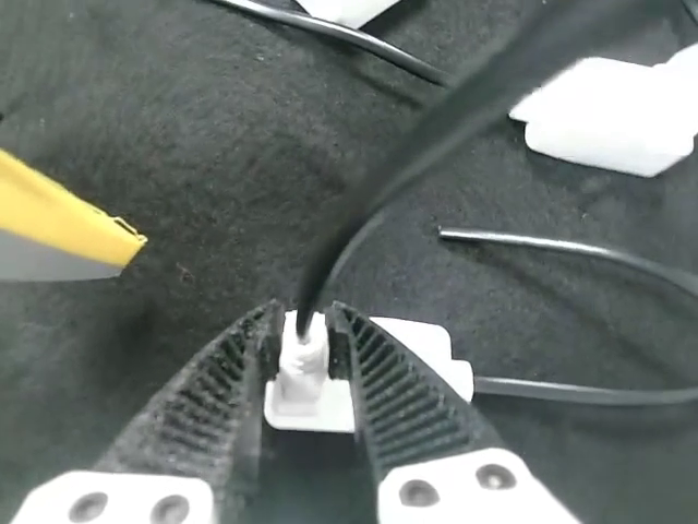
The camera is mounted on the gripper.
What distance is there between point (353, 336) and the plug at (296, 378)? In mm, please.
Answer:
19 mm
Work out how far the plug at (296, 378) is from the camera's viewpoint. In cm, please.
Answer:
12 cm
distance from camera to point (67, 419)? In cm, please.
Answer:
14 cm
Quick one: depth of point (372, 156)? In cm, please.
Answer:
17 cm
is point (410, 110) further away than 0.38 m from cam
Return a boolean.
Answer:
false
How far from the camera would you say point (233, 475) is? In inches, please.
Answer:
3 in
